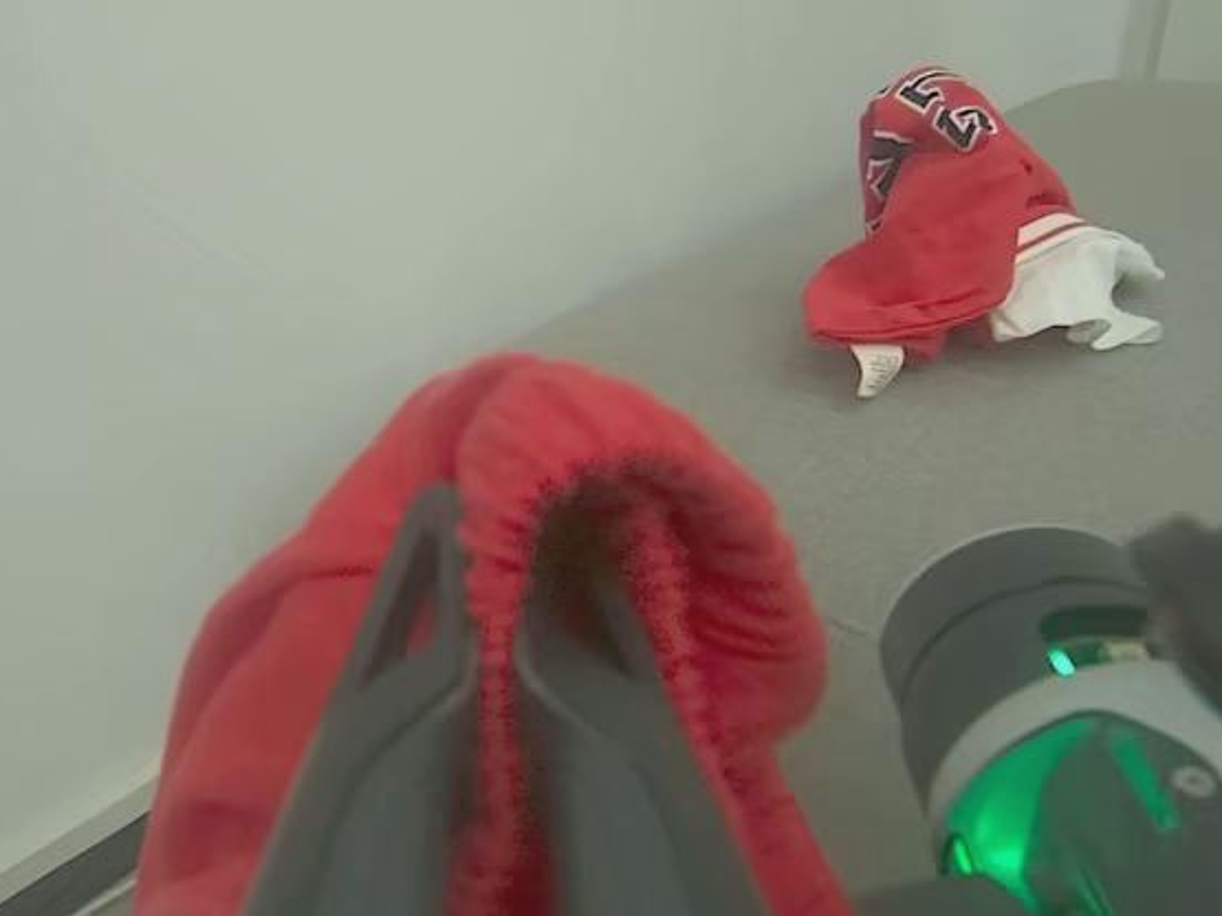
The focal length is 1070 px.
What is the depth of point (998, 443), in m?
0.492
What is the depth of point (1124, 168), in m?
0.828
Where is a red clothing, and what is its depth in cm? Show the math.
Location: (958, 181)
Endpoints: (833, 342), (1000, 118)
Apparent size = sqrt((1000 - 833)**2 + (342 - 118)**2) = 279 px
True size ~ 13.7 cm
Distance from the camera = focal length * true size / apparent size = 1070 * 13.7 / 279 = 52.5 cm
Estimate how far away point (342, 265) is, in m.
0.743
